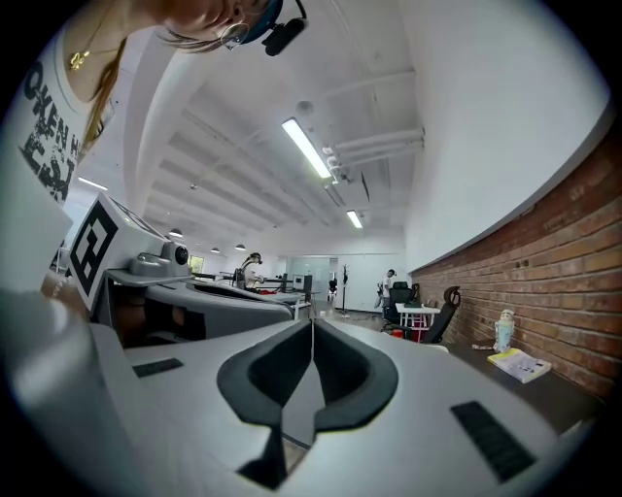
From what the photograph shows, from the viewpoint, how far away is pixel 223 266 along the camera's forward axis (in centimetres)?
551.3

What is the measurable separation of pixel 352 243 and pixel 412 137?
429.1 centimetres

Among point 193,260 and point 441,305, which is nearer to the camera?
point 441,305

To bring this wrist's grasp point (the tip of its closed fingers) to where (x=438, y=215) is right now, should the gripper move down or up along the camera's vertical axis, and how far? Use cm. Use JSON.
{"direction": "up", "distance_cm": 42.1}

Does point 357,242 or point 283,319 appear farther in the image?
point 357,242

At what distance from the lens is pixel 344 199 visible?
118.00 inches

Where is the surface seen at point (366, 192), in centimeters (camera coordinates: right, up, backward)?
(103.3, 105.3, -263.1)

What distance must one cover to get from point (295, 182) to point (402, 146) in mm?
2659

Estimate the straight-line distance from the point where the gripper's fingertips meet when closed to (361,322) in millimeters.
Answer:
4271

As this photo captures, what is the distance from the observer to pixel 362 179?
7.716 ft

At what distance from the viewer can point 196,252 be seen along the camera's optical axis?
538.5 cm

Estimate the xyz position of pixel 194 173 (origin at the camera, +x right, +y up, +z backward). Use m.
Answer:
(-3.158, 1.977, -3.028)

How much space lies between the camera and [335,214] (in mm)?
5131

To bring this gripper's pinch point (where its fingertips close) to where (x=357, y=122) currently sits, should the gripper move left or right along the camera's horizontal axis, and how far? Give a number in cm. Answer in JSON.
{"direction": "right", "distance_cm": 63.1}

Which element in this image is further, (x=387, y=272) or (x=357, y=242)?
(x=357, y=242)

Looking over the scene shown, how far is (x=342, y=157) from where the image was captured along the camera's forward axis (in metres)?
1.846

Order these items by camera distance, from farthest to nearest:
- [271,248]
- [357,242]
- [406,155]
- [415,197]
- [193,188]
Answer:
[271,248], [357,242], [193,188], [415,197], [406,155]

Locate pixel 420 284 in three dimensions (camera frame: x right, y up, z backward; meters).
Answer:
(2.461, -0.870, -2.873)

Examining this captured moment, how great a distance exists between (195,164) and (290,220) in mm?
4041

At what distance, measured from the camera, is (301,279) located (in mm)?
4391

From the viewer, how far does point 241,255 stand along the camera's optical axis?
5747 mm

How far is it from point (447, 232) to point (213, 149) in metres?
4.125

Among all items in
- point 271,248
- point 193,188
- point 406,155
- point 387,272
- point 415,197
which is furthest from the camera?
point 271,248

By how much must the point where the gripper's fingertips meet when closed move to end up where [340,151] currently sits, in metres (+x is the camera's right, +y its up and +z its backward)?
(0.388, 1.381, -1.702)

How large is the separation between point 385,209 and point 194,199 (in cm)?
640.4

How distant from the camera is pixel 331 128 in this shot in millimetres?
1822

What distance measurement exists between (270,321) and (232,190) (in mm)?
5149
